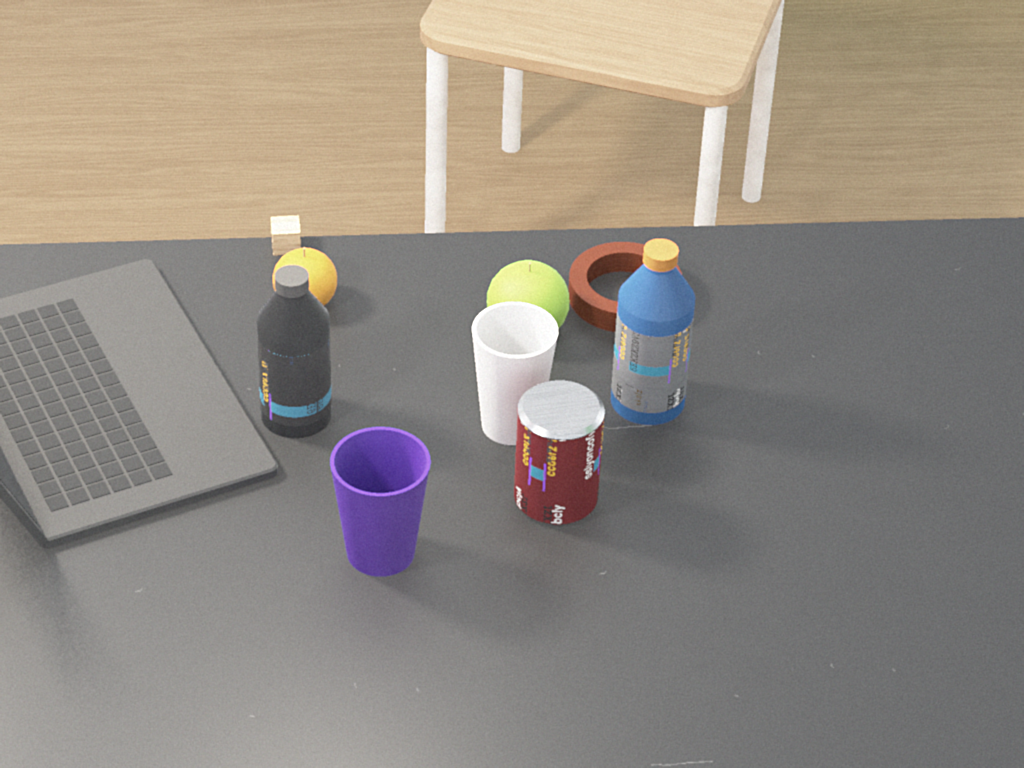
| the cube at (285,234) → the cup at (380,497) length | 0.46 meters |
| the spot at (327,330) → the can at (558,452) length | 0.24 meters |
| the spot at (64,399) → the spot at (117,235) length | 1.47 meters |
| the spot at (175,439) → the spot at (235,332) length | 0.17 meters |
